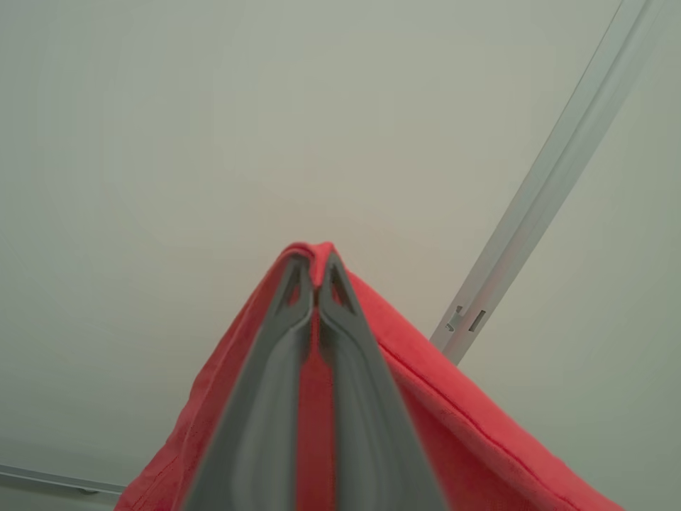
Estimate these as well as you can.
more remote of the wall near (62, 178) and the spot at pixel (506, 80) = spot at pixel (506, 80)
